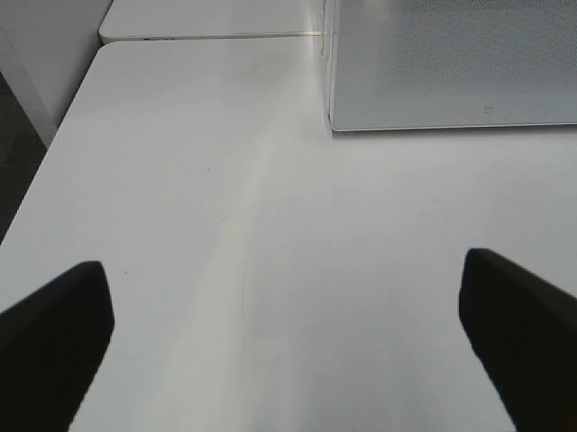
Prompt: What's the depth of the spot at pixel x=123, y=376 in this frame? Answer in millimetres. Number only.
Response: 362

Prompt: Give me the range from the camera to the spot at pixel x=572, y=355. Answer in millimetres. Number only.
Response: 80

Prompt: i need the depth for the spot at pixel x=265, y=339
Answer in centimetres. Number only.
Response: 37.7

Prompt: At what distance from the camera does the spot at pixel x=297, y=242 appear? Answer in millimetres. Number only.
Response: 441

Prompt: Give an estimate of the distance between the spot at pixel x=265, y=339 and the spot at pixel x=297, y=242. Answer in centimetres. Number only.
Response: 10.3

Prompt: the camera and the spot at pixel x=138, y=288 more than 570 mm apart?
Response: Nope.

